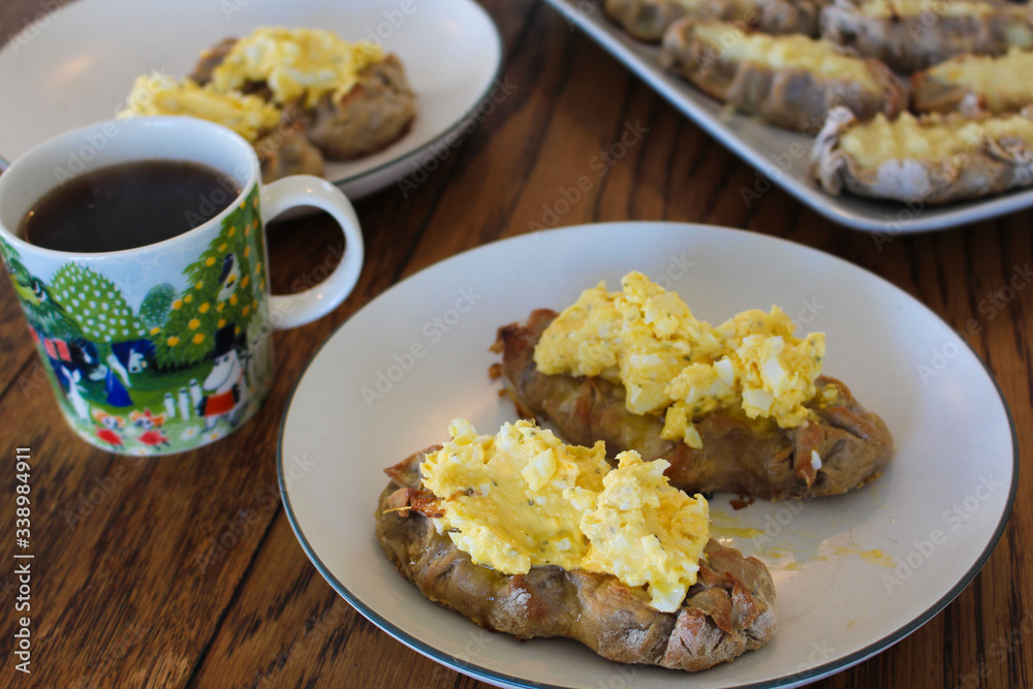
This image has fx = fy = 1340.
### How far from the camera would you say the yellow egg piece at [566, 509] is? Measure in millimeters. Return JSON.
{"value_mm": 406}

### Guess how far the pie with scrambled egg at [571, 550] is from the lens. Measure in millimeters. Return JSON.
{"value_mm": 403}

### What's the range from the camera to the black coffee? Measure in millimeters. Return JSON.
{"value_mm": 478}

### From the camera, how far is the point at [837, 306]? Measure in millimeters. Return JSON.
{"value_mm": 515}

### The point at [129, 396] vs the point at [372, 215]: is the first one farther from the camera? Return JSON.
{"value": false}

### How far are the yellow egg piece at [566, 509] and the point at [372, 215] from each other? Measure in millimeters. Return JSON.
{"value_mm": 248}

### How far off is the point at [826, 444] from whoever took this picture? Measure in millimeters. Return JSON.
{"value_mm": 445}

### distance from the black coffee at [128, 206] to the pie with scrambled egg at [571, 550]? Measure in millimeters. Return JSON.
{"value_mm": 205}

